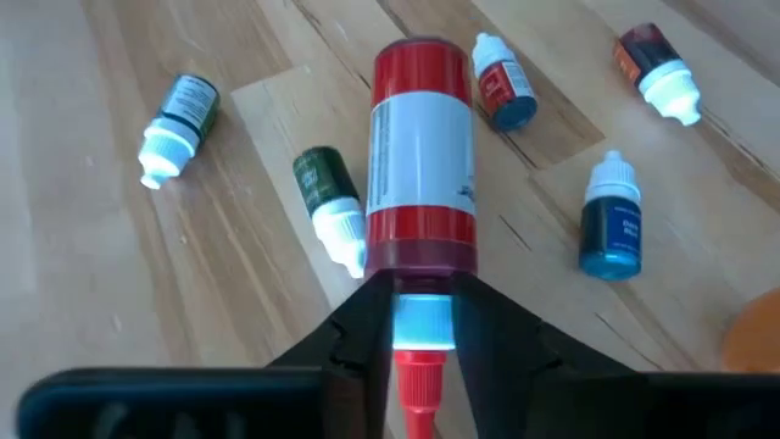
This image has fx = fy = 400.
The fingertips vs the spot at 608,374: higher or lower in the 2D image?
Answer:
higher
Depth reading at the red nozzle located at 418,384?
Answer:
10.2 centimeters
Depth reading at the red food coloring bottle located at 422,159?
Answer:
10.9 centimeters
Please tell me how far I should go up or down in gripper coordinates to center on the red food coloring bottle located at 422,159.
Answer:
up by 3.5 centimeters
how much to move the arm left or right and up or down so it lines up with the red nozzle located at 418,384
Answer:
left by 0.3 centimeters and down by 1.9 centimeters
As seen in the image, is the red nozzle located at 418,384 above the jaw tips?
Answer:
no
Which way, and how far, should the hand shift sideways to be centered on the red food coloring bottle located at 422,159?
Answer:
left by 0.2 centimeters
